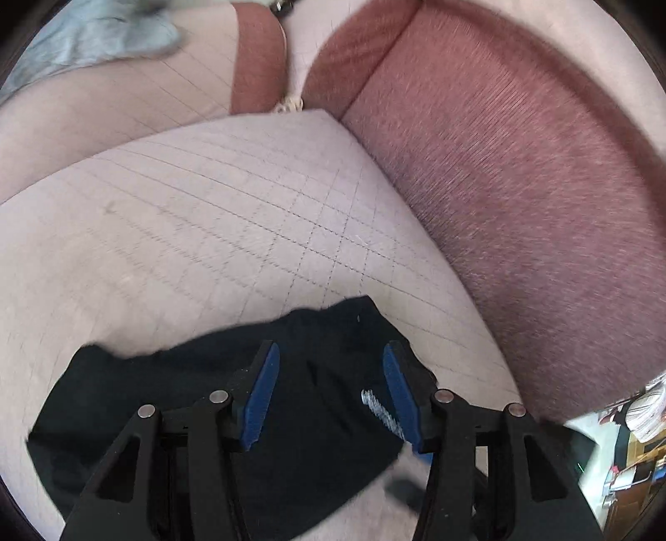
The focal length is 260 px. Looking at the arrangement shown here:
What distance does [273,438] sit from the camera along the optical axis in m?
0.17

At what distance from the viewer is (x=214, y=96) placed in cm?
34.0

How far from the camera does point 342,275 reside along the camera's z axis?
0.932 ft

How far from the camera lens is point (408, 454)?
0.663 feet

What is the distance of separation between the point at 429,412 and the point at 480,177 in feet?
1.25

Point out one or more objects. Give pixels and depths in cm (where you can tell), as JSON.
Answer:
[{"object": "quilted pink sofa seat", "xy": [233, 217], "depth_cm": 27.3}, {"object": "black pants", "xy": [184, 378], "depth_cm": 16.0}, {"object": "backrest", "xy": [104, 108]}, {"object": "dark red sofa armrest", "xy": [520, 208], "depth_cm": 28.3}]

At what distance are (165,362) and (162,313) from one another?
5.9 centimetres

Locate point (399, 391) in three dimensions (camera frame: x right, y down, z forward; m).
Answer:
(0.025, 0.041, 0.087)

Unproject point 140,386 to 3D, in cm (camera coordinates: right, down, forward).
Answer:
(-14.4, 8.0, 14.2)

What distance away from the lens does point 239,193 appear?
29.1cm

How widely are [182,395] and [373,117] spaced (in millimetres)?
565

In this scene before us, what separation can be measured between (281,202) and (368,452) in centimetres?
28.8

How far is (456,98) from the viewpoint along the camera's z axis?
314 mm

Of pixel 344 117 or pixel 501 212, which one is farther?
pixel 344 117

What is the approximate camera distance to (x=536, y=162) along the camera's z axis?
0.803ft

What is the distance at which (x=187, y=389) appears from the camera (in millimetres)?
155

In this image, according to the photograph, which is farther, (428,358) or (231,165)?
(231,165)

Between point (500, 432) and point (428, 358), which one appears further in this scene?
point (428, 358)
